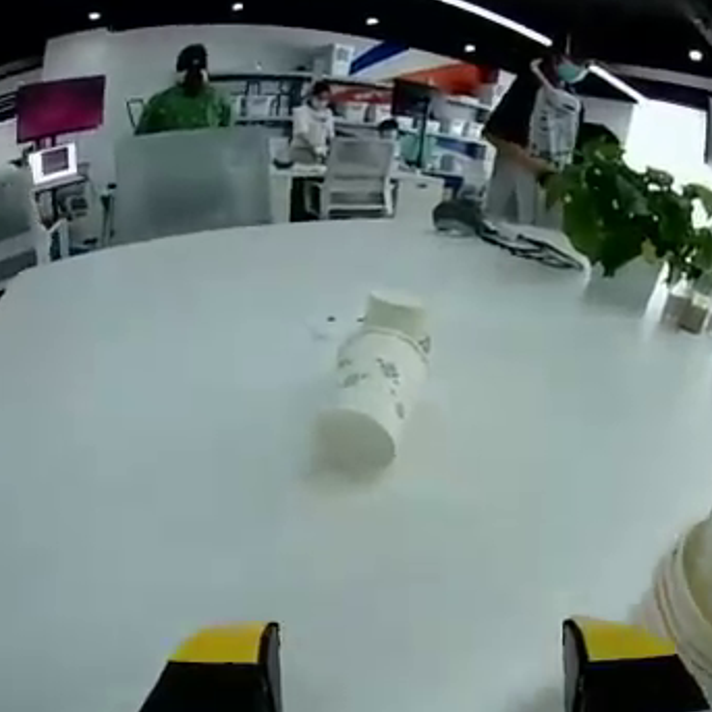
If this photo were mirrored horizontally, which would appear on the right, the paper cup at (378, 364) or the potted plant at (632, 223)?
the paper cup
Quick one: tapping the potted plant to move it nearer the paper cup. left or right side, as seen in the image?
right
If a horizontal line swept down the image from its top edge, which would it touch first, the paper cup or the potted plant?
the potted plant
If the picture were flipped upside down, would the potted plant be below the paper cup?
yes
